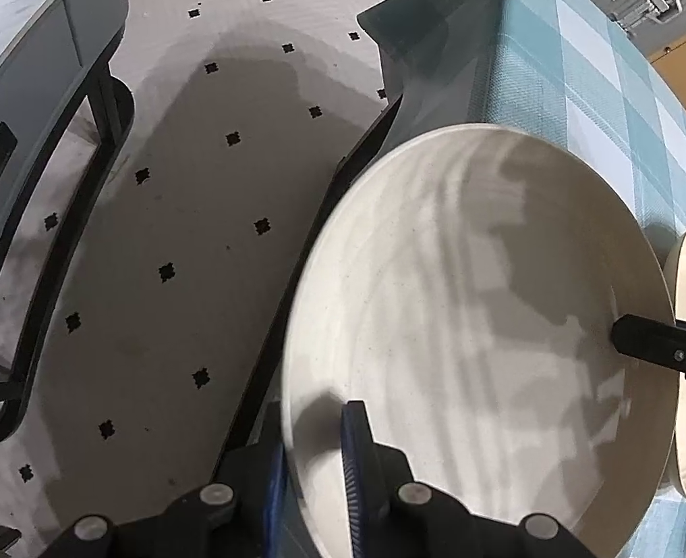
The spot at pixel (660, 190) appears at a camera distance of 0.248 meters.
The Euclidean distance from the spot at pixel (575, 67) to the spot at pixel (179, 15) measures 0.676 meters.
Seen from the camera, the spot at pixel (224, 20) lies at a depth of 0.633 meters.
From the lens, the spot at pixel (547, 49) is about 0.220 meters away.
